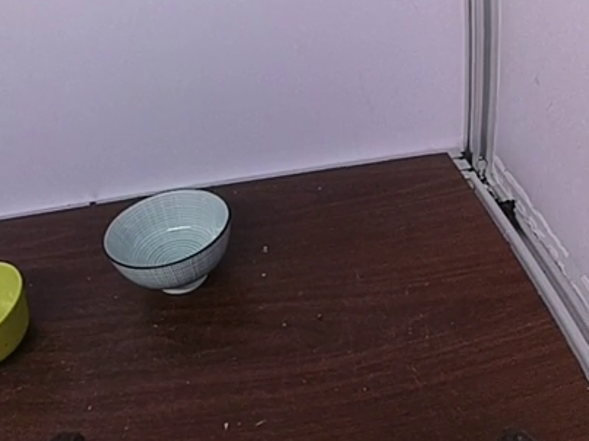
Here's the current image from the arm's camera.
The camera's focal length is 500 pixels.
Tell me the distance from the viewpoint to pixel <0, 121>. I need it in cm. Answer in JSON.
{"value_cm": 52.3}
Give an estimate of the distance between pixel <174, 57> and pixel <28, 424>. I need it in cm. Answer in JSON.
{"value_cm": 38.7}
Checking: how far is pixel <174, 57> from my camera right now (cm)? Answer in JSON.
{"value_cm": 50.3}
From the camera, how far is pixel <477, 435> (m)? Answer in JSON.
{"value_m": 0.276}
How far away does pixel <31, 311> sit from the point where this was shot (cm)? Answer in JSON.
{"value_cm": 42.1}
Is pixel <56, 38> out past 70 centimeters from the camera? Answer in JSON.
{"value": false}
